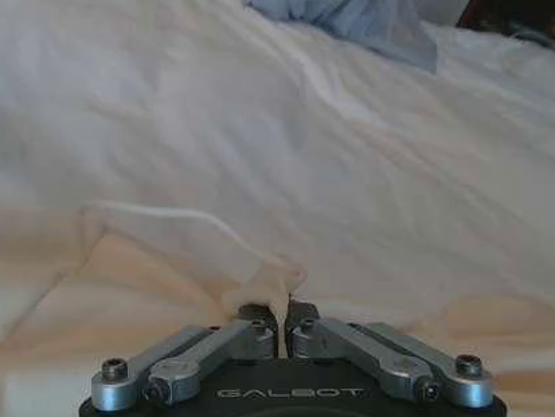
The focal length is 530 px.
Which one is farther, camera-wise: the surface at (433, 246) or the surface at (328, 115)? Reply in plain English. Looking at the surface at (433, 246) and the surface at (328, 115), the one further back is the surface at (328, 115).
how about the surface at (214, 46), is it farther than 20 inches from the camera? Yes
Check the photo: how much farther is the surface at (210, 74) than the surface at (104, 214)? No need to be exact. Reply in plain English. Compared with the surface at (104, 214), the surface at (210, 74) is farther from the lens by 9 inches.
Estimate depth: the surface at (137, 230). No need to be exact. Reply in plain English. The photo places the surface at (137, 230) at a depth of 13 inches.
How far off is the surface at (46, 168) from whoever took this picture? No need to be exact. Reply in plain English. The surface at (46, 168) lies at roughly 13 inches from the camera.
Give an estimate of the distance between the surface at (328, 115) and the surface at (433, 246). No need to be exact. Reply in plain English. The estimated distance from the surface at (433, 246) to the surface at (328, 115) is 8 inches.
